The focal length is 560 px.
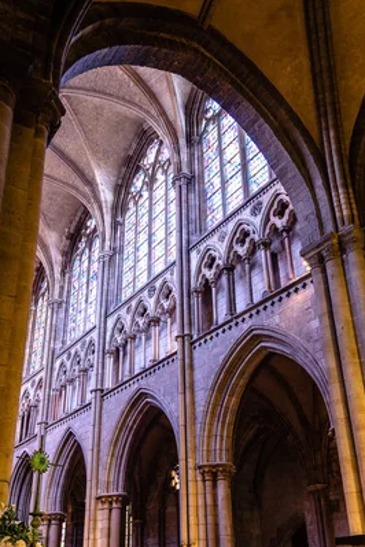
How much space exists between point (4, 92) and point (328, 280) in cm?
618

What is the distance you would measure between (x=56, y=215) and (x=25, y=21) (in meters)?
17.8

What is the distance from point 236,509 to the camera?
1770 cm

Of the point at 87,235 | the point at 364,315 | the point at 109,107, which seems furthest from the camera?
the point at 87,235

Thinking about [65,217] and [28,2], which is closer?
[28,2]

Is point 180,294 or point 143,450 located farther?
point 143,450

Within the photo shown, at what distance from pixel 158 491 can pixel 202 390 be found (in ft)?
28.9

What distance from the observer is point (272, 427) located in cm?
1661

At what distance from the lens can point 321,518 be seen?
14.8 m

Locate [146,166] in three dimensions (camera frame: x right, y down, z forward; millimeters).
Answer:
(-1288, -3750, 20066)

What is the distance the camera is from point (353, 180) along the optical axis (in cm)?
1044

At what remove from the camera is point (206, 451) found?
12623 millimetres

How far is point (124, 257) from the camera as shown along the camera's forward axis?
20.0m

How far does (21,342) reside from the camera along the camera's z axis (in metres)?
5.17

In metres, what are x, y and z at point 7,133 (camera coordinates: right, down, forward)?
(-1.71, -1.36, 5.57)

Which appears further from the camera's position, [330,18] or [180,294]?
[180,294]

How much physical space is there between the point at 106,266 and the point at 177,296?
5643mm

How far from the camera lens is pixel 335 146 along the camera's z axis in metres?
10.6

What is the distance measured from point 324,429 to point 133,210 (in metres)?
10.1

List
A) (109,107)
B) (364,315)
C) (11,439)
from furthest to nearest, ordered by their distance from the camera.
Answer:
(109,107)
(364,315)
(11,439)

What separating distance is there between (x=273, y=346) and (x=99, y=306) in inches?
358

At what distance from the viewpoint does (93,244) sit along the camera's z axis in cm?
2271

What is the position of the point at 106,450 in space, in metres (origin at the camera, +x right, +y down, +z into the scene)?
(-2.35, 5.46, 16.77)
